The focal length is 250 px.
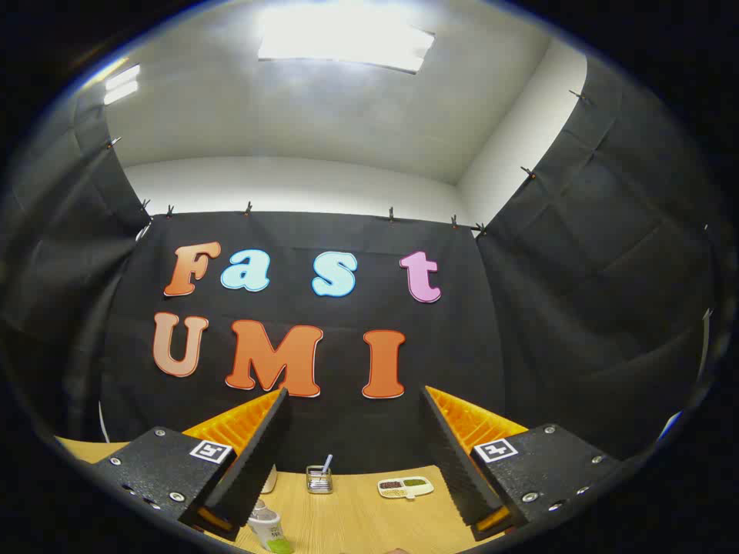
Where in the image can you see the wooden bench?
(351, 515)

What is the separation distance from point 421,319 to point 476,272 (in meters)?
0.468

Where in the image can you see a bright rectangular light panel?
[345,38]

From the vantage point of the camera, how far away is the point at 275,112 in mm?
1823

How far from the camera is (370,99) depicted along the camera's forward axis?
69.30 inches

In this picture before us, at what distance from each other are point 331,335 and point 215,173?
2.377m

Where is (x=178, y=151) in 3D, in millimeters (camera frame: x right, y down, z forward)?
(-2233, -1777, 1977)

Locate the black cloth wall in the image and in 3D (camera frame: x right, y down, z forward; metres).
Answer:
(551, 308), at (0.729, 0.132, 0.809)

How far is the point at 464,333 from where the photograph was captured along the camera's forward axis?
101.2 centimetres

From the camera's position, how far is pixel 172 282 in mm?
977

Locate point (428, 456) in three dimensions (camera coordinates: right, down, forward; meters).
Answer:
(0.233, 0.764, 0.691)

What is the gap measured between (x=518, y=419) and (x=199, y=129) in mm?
3636

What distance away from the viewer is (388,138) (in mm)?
2211

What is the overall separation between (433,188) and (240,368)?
2616mm

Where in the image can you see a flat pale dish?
(405,487)

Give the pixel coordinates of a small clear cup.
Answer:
(319, 479)

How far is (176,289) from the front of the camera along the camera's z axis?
95.7 centimetres

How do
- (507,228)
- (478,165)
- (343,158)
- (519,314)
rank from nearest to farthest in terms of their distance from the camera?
(519,314)
(507,228)
(478,165)
(343,158)

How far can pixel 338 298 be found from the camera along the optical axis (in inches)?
40.59

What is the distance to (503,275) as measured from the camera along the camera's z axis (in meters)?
1.169

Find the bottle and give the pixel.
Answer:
[266,527]

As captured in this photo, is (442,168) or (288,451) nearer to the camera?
(288,451)

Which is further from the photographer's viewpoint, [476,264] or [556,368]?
[476,264]
